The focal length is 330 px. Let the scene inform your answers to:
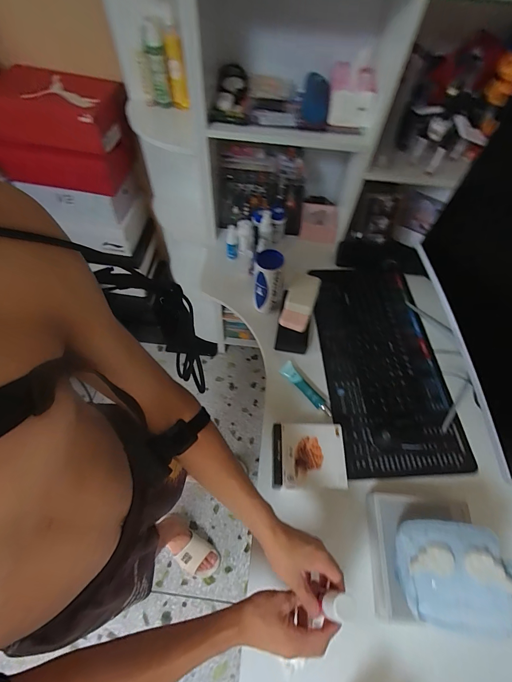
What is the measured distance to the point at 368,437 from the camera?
729mm

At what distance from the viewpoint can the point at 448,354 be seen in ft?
2.754

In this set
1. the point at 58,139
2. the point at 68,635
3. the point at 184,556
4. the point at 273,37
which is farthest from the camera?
the point at 184,556

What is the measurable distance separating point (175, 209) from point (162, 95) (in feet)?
1.093

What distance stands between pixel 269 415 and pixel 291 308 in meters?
0.267

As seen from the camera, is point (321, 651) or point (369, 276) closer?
point (321, 651)

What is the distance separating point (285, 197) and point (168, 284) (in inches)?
27.29

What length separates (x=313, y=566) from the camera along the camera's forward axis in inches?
18.30

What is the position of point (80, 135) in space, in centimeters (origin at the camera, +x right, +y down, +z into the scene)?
(-49.8, -58.5, 93.1)

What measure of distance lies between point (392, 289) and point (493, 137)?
0.393 metres

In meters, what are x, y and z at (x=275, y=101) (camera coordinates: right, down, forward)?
(0.051, -0.614, 0.838)

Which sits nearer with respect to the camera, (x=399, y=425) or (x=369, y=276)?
(x=399, y=425)

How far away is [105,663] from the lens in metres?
0.361

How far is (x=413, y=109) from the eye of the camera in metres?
0.794

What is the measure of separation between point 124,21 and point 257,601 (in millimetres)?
1232

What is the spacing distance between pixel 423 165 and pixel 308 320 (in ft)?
1.546

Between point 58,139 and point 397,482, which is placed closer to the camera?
point 397,482

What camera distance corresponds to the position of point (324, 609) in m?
0.454

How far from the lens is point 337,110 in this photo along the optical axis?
2.553 feet

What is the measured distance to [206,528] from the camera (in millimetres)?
1282

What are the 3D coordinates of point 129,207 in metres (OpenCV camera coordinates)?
(-0.508, -0.537, 1.318)

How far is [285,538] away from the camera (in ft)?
1.534

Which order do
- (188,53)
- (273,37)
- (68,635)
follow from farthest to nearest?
1. (273,37)
2. (188,53)
3. (68,635)
